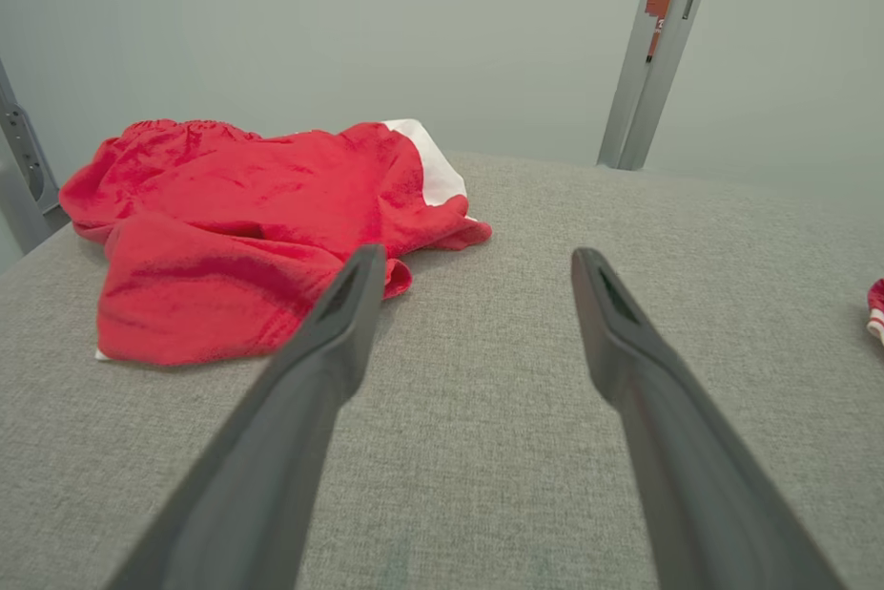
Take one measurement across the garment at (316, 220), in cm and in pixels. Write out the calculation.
True size ≈ 18.4 cm
Endpoints: (105, 251), (467, 199)
Apparent size = sqrt((467 - 105)^2 + (251 - 199)^2) = 366 px
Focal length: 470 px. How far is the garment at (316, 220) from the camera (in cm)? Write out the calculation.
Depth = focal length * true size / apparent size = 470 * 18.4 / 366 = 23.6 cm
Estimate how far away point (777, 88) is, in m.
0.66
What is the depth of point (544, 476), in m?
0.18
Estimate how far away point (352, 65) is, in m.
0.68
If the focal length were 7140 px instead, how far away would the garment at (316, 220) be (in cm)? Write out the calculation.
Depth = focal length * true size / apparent size = 7140 * 18.4 / 366 = 359.0 cm
